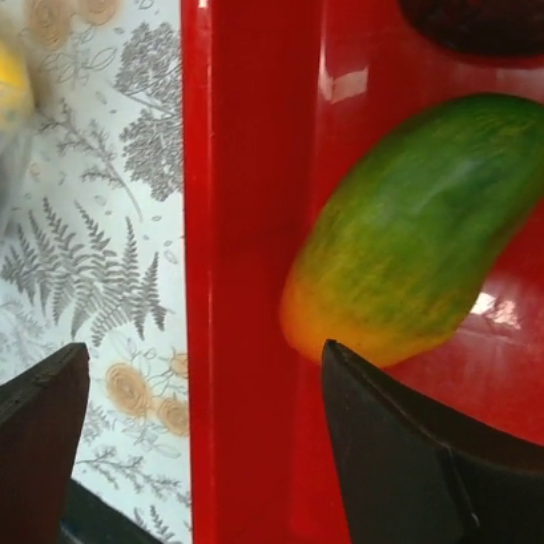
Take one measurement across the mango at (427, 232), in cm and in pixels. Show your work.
Actual size ≈ 5.8 cm
Edges: (344, 177), (487, 272)
Size in the image = √((487 − 344)² + (272 − 177)²) = 172 px
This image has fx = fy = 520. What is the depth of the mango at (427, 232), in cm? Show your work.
Distance = focal length × actual size ÷ size in the image = 520 × 5.8 ÷ 172 = 17.5 cm
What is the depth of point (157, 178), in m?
0.291
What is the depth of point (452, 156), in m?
0.159
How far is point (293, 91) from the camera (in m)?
0.209
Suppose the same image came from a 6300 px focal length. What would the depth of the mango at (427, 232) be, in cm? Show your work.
Distance = focal length × actual size ÷ size in the image = 6300 × 5.8 ÷ 172 = 212.4 cm
